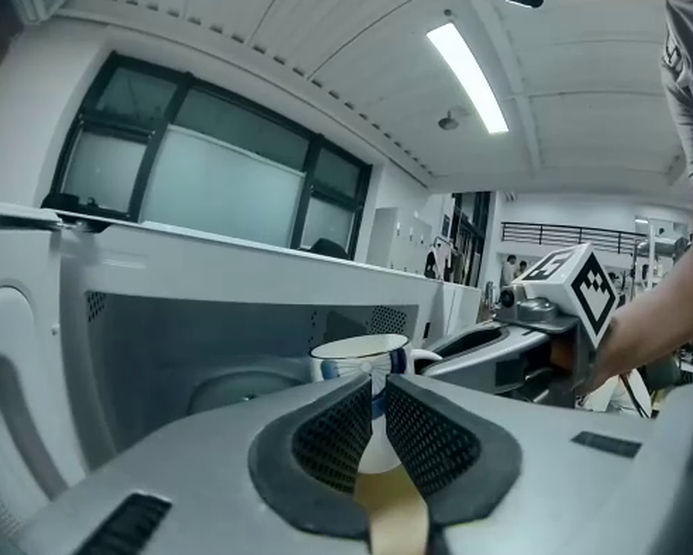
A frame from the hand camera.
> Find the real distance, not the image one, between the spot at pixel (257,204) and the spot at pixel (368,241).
1.49 m
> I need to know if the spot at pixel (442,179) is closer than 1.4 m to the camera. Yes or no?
no
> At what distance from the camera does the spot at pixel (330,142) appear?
2.65 m
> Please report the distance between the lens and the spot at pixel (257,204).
2.34 m
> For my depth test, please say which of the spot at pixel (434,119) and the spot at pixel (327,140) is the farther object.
the spot at pixel (327,140)
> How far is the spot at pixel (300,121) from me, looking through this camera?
2.28 m
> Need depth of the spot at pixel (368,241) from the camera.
2.94 m
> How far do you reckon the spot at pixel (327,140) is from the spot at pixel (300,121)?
0.44 m
